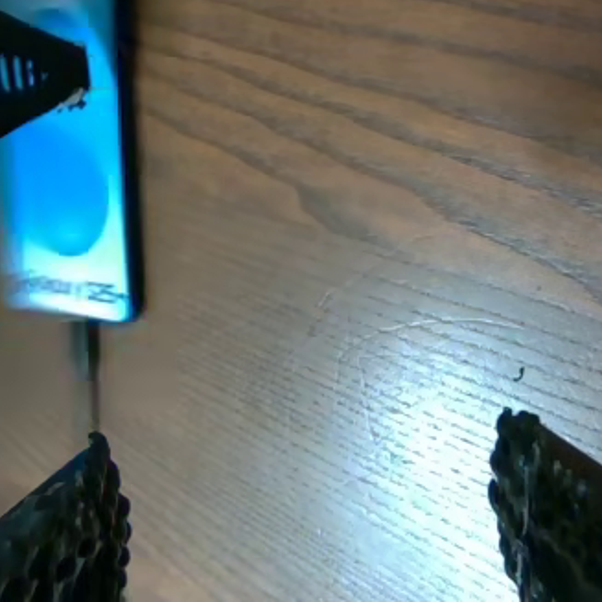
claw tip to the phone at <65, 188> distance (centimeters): 19.5
